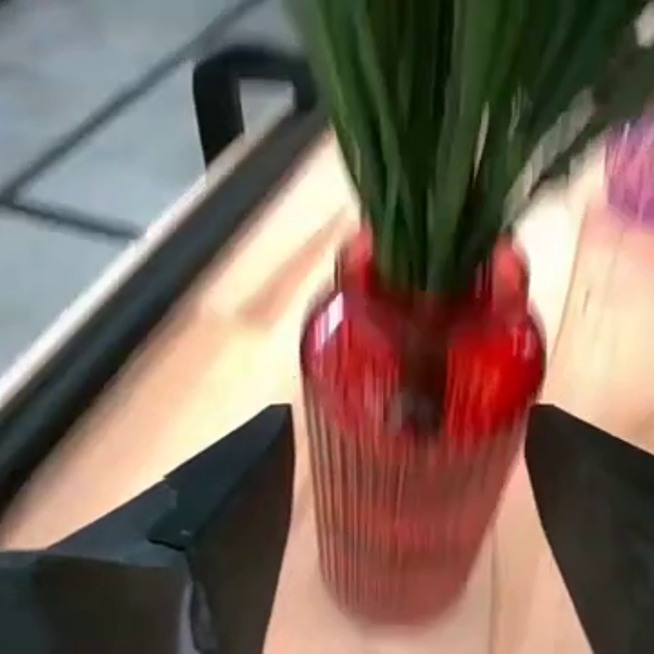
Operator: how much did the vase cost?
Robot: Can't tell the price from a photo.
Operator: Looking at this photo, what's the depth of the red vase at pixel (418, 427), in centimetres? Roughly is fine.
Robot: 11 centimetres.
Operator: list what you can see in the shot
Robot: A red vase with green stems or leaves, two dark gripper fingers, a light wood surface with a dark edge, a black handle-like loop, part of something purple, and a grey tiled floor.
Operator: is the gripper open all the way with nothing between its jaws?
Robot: No, there's a ribbed red vase between the jaws.
